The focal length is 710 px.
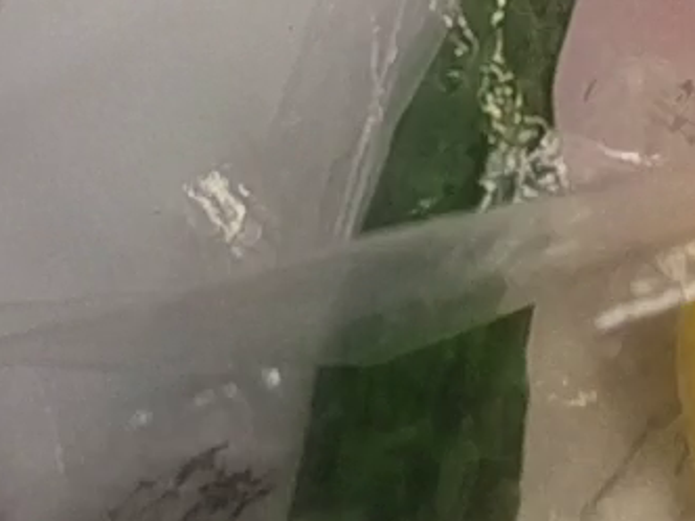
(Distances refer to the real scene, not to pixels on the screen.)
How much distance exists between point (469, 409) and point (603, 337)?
2.4cm

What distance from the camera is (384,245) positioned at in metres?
0.10

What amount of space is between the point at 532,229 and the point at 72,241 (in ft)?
0.23

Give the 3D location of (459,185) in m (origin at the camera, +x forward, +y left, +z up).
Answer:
(0.105, -0.017, 0.011)

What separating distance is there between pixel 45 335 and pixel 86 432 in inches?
0.63

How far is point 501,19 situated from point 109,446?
0.09 meters

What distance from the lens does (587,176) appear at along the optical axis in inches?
4.16

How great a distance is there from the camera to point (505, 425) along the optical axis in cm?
10.0

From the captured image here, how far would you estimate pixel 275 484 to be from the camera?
9.9cm

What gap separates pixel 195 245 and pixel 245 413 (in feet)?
0.08

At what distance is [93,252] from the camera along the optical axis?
0.10 m

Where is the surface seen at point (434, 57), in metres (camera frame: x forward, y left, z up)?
(0.109, -0.014, 0.032)

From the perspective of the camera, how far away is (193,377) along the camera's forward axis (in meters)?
0.10

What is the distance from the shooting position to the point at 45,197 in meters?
0.10

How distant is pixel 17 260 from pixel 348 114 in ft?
0.18

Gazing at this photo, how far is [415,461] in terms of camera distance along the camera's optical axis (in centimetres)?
9.8

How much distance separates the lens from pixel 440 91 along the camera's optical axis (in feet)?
0.35

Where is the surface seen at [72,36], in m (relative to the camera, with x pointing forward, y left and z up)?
(0.108, 0.046, 0.037)
